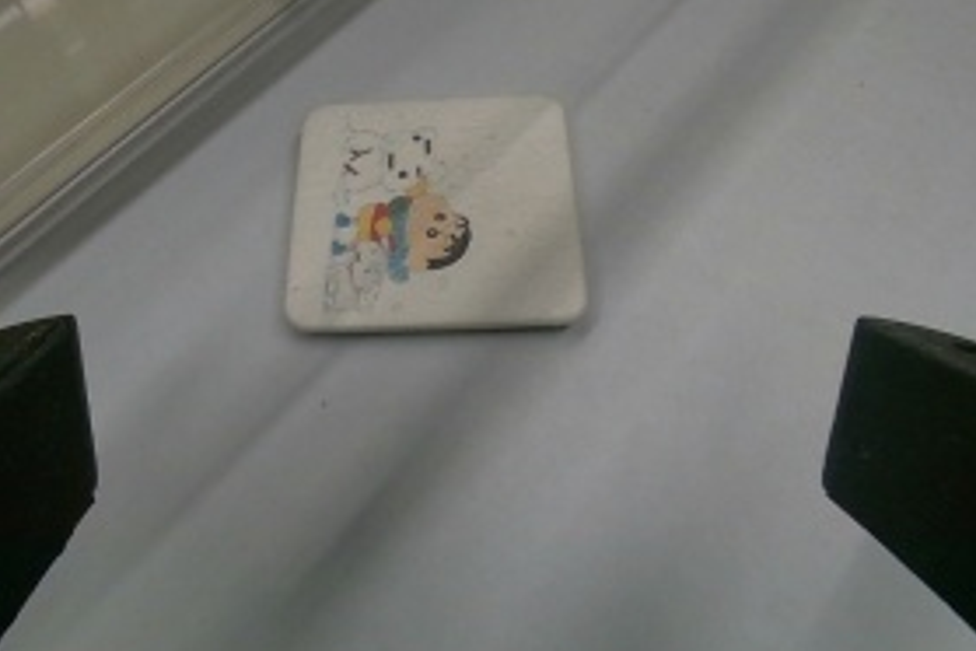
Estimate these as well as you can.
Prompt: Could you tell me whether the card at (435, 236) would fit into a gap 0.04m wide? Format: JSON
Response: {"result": false}

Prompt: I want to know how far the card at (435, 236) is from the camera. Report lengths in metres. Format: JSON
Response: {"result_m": 0.155}

